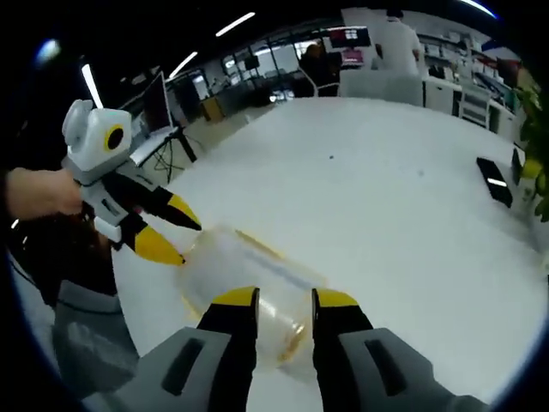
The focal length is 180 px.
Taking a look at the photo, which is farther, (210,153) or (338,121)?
(210,153)

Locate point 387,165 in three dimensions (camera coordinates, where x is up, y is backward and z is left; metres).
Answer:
(0.093, -0.334, -0.224)

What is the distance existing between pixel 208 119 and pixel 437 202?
215.48 inches

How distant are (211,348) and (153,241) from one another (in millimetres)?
117

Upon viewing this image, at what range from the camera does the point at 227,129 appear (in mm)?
3417

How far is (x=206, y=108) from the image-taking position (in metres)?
4.030

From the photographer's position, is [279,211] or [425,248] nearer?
[425,248]

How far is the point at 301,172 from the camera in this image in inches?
15.19

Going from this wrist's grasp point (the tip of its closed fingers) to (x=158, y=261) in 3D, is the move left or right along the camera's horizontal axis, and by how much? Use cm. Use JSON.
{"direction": "left", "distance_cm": 11.5}

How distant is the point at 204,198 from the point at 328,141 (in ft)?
1.161

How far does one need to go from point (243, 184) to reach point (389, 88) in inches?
32.98

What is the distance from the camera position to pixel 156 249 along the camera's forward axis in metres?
0.125

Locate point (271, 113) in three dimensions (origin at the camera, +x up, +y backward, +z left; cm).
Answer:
(46.4, -80.2, 5.2)

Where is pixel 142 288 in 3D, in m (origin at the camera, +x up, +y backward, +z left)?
(-0.166, -0.268, 0.289)

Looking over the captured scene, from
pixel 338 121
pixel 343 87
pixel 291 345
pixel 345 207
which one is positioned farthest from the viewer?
pixel 343 87

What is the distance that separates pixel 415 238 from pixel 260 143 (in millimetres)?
503

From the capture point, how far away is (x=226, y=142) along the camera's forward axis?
670mm

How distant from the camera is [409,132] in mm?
411

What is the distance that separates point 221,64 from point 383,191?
569.8 centimetres

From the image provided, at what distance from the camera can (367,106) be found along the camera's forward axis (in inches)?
24.56

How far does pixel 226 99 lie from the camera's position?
416.4 centimetres

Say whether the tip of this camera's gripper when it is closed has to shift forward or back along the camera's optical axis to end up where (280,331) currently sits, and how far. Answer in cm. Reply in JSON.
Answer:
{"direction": "forward", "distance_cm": 5.4}

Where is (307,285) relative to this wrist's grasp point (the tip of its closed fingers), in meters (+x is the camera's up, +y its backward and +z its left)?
(-0.042, -0.090, -0.021)

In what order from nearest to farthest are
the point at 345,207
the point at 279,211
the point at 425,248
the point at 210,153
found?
the point at 425,248 < the point at 345,207 < the point at 279,211 < the point at 210,153

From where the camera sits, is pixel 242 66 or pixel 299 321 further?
pixel 242 66

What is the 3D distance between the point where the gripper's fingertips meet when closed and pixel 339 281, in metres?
0.108

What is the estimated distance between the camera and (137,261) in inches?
12.96
